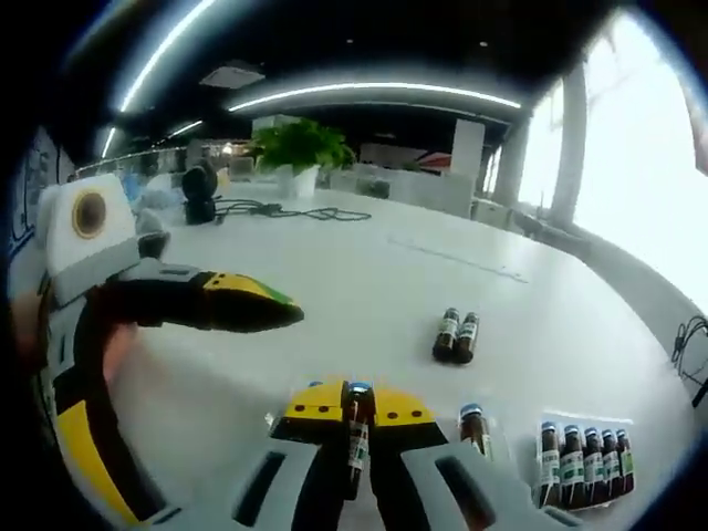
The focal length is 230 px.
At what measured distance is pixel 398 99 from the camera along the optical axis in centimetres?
369.8

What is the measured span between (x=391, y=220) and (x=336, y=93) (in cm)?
457.0

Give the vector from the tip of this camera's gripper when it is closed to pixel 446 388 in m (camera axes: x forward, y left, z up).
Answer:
(0.026, -0.049, -0.033)

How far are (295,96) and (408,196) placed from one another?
4371 mm

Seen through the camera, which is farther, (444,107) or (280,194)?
(444,107)

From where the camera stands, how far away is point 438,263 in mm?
387

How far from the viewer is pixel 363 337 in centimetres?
19.9

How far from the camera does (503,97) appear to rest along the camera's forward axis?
2.654 m

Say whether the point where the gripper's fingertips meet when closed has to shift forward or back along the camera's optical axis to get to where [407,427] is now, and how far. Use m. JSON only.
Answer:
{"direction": "back", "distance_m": 0.059}

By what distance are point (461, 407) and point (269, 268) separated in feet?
0.890

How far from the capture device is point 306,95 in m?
3.658

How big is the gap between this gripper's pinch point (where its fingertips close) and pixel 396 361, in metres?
0.054

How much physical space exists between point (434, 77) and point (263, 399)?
14.205 ft

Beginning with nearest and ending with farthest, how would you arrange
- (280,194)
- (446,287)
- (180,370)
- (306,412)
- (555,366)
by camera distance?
1. (306,412)
2. (180,370)
3. (555,366)
4. (446,287)
5. (280,194)

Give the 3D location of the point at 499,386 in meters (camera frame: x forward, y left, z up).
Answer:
(0.155, -0.110, -0.095)

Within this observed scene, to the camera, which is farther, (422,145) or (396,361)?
(422,145)

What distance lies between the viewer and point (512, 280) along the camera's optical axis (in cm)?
37.0

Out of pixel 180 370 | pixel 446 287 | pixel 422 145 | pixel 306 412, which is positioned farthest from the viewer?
pixel 422 145

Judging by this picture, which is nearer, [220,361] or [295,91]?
[220,361]

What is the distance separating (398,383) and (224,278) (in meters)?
0.139

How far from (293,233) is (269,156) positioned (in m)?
0.459

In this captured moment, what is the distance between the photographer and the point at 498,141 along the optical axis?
157.87 inches

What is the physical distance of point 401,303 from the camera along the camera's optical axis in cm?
25.9

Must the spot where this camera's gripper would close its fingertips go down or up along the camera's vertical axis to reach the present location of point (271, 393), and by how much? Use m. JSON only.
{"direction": "down", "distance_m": 0.025}

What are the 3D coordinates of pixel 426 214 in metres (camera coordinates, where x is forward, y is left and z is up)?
(0.846, -0.225, 0.221)

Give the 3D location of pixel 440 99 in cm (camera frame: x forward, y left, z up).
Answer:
(342.3, -141.6, 333.4)

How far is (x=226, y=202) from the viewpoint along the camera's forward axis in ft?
2.189
